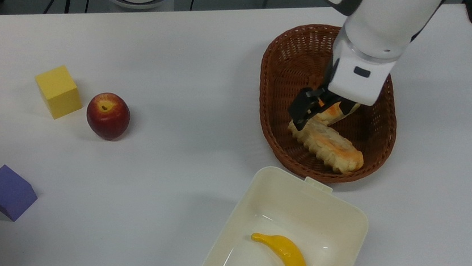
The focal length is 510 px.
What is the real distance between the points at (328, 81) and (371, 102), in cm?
10.2
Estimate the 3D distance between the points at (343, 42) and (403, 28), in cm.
8.8
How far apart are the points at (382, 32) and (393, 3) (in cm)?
4.2
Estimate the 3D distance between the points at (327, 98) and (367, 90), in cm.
11.9
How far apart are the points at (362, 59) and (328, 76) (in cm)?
8.7
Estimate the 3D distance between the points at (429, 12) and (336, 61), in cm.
13.3
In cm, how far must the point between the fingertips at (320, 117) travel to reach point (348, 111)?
4.8
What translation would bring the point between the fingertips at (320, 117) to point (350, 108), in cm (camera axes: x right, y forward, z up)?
4.7, -1.5, 1.3
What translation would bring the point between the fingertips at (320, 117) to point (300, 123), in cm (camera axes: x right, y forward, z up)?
-4.2, -3.0, -1.4
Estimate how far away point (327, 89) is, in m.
0.764
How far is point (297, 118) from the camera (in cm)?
80.6
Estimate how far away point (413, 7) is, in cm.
57.8
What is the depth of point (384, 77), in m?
0.670
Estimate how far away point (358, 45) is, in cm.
66.1
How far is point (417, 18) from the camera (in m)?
0.592
